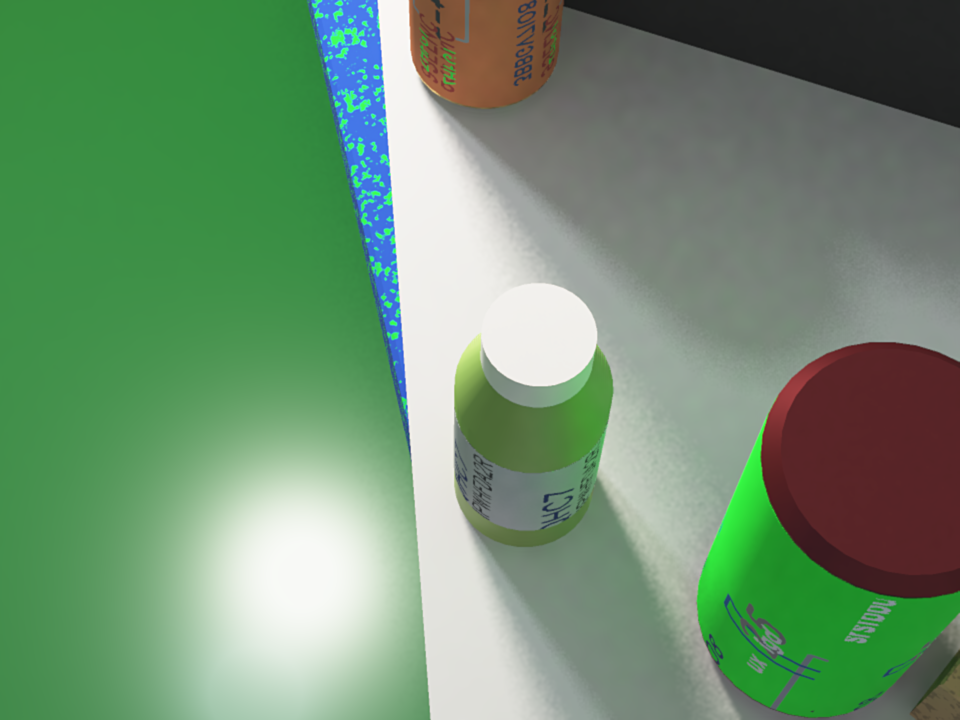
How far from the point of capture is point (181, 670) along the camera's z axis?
1307 millimetres

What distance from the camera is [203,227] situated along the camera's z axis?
149.0 cm

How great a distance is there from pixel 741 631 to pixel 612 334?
4.92 inches

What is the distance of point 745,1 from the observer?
556 millimetres

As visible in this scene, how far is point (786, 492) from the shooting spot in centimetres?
38.0

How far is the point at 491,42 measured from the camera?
53.4 centimetres

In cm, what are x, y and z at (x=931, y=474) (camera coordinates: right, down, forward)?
(10.6, 2.7, 38.2)

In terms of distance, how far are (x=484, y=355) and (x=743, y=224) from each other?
0.547 feet

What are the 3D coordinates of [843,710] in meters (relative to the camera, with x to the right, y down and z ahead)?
(0.105, 0.102, 0.470)

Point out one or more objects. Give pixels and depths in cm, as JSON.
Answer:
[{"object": "can", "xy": [840, 533], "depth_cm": 37.5}]

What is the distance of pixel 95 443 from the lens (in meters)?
1.39

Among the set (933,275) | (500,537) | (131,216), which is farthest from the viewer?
(131,216)

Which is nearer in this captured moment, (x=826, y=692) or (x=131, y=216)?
(x=826, y=692)

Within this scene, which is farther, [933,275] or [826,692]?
[933,275]

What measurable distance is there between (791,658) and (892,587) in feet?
0.22

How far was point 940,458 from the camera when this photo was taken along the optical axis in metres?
0.38

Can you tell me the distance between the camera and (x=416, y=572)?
1.35 metres
